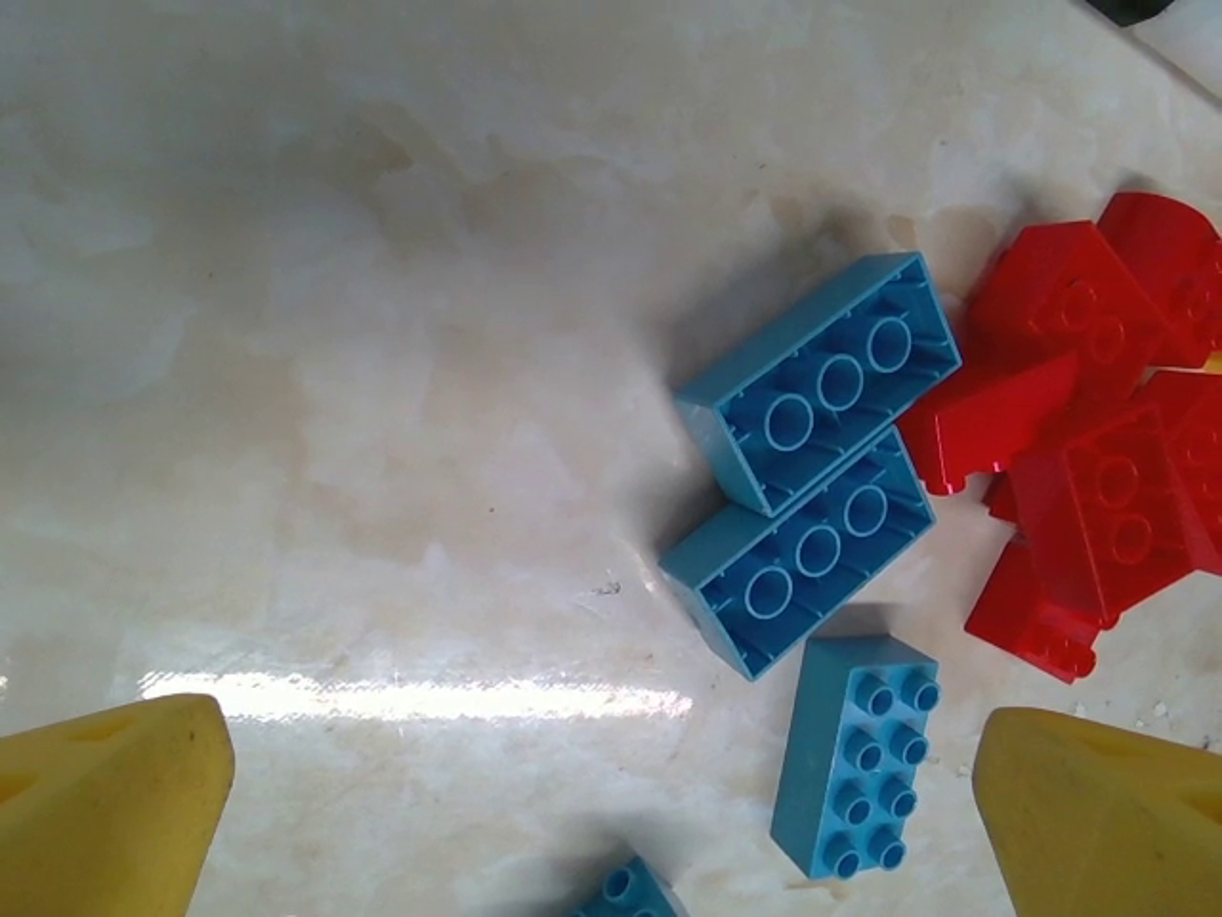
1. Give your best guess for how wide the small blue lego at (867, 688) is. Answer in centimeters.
The real width of the small blue lego at (867, 688) is roughly 3.6 cm.
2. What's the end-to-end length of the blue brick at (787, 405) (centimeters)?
The longest side of the blue brick at (787, 405) is approximately 6.5 cm.
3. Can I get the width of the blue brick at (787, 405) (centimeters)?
Width-wise, the blue brick at (787, 405) comes in at 3.5 cm.
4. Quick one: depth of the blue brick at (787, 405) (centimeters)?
From where the picture was taken, the blue brick at (787, 405) is about 17.1 cm away.
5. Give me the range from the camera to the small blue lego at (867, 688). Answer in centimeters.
The small blue lego at (867, 688) is at a depth of 19.6 cm.
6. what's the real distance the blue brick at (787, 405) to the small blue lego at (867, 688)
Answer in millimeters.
distance from the blue brick at (787, 405) to the small blue lego at (867, 688) is roughly 81 mm
